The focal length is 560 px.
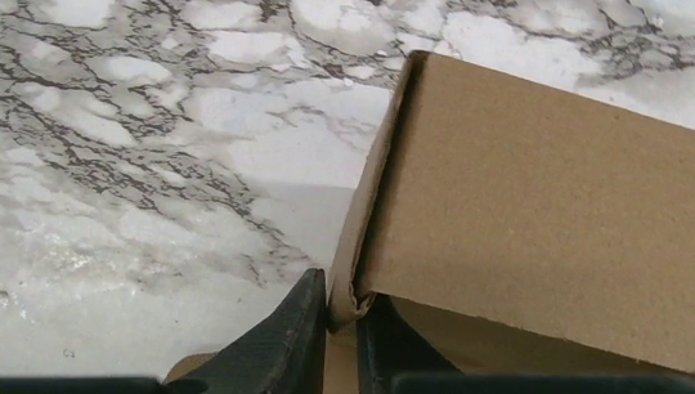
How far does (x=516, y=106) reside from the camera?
0.101 meters

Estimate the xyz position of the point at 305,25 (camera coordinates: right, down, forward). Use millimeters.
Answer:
(-15, -62, 206)

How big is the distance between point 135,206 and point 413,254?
0.121m

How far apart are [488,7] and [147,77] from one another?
0.130 metres

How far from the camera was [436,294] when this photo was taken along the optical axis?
3.57 inches

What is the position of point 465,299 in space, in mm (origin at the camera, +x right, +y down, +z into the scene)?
(19, 17, 90)

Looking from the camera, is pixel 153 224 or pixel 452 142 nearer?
pixel 452 142

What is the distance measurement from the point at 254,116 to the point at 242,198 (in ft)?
0.096

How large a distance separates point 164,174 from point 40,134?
4.1 cm

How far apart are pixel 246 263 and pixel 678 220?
0.128m

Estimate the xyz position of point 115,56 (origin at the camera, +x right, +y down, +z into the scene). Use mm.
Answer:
(-79, -48, 193)

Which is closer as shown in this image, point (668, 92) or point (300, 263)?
point (300, 263)

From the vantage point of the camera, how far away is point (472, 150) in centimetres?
9.8

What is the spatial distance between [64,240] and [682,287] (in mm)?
169

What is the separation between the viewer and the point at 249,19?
0.203m

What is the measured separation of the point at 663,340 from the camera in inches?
3.60

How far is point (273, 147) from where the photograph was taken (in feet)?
0.635

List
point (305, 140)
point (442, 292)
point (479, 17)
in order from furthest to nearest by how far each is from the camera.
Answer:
point (479, 17) > point (305, 140) > point (442, 292)

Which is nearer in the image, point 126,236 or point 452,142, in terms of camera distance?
point 452,142

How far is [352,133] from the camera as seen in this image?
0.652 ft

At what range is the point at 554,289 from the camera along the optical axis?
0.299ft

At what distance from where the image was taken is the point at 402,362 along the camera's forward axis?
0.085 m

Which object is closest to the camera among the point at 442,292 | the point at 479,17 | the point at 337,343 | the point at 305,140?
the point at 442,292
